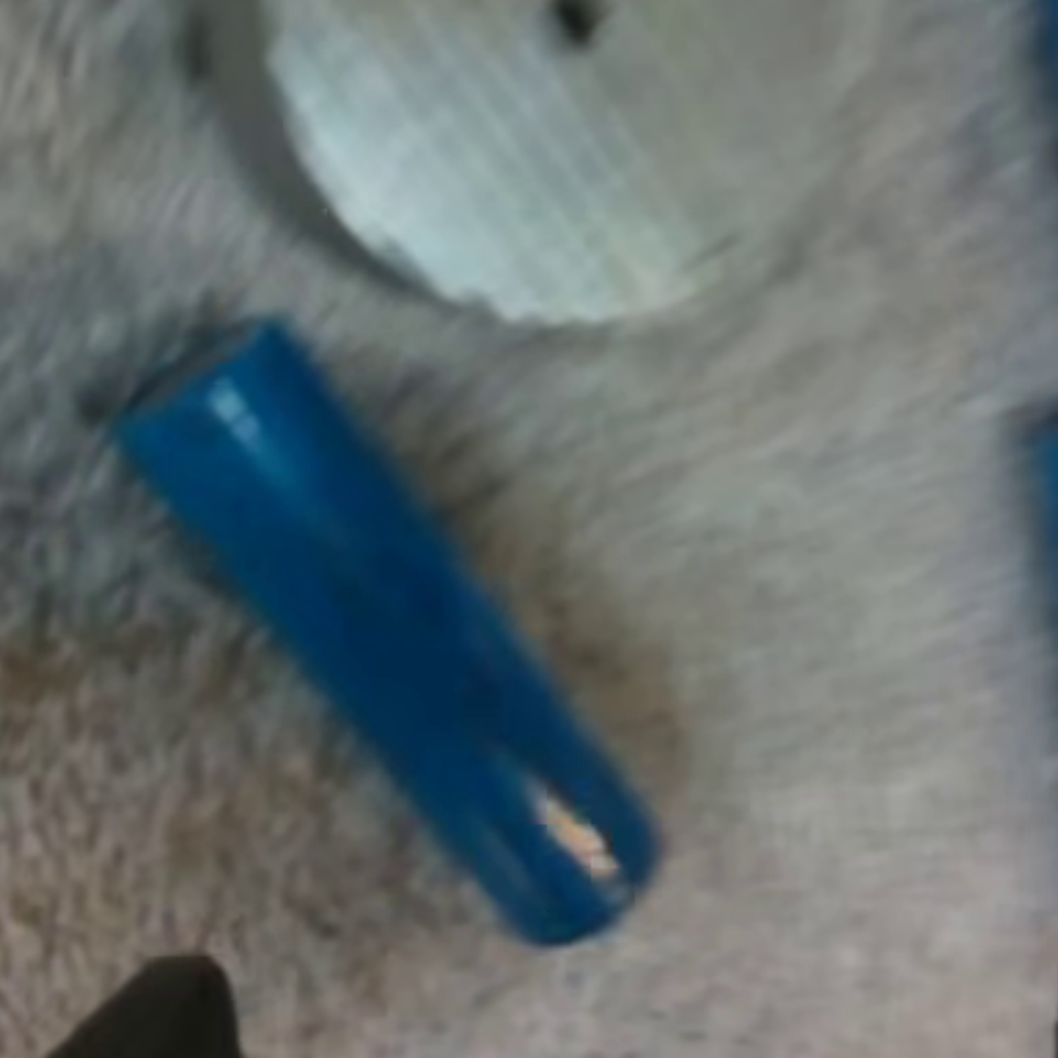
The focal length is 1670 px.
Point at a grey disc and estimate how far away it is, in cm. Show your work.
Pixel: (550, 78)
Edge pixels: (218, 89), (845, 89)
Apparent size = 845 - 218 = 627 px
Actual size: about 5.3 cm
Depth = focal length * actual size / apparent size = 1670 * 5.3 / 627 = 14.1 cm
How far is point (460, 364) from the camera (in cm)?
16.1
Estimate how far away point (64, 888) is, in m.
0.154
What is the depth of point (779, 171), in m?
0.141
